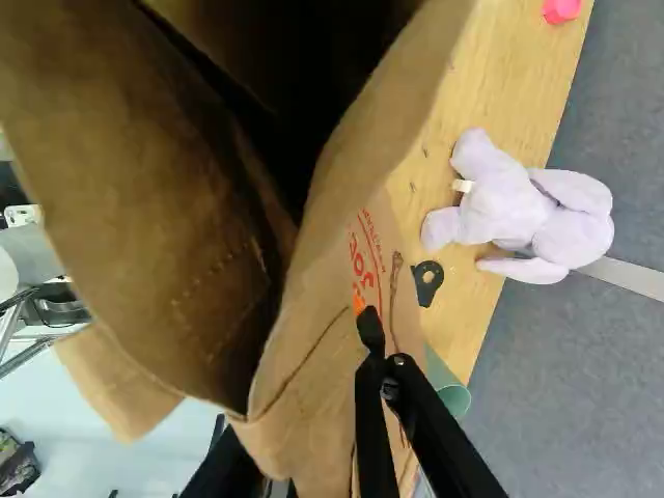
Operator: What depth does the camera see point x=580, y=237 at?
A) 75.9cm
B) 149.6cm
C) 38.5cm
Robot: C
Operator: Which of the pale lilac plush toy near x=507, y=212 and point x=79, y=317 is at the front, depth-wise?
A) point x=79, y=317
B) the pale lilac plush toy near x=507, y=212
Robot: B
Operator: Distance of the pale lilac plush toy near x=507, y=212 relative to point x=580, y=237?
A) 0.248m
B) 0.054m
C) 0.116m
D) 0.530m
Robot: C
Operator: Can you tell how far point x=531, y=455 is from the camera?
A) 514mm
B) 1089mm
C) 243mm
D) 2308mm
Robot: A
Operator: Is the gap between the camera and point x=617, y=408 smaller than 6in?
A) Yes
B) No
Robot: B
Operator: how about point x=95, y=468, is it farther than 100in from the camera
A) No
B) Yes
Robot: A
